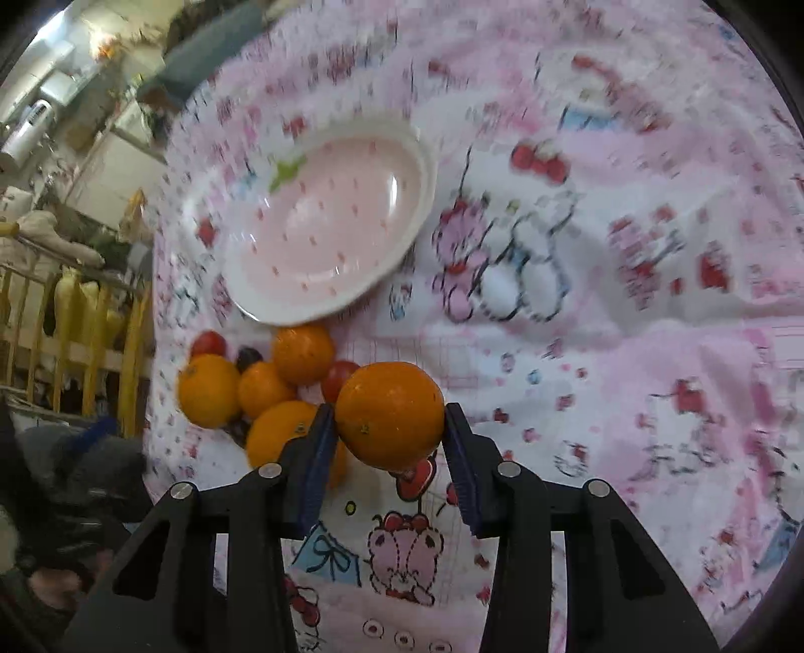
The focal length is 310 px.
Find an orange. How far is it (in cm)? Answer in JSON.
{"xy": [389, 409], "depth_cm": 9.8}
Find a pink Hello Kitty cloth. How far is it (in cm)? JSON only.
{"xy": [598, 284], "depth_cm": 14.2}
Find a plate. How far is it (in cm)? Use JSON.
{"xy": [341, 207], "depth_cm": 24.3}
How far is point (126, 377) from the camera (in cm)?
104.4
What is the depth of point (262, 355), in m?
0.236
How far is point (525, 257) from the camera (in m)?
0.161
